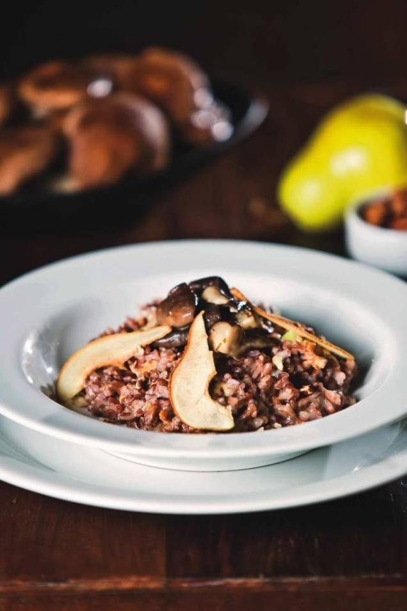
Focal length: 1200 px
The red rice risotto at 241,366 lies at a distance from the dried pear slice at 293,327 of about 41 mm.
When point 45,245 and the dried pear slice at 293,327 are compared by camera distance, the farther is point 45,245.
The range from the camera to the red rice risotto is 593 mm.
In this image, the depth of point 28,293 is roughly 695 mm.
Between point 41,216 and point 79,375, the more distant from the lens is point 41,216.
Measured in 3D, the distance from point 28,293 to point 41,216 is 223 mm.
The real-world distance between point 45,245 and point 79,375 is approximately 301 mm.
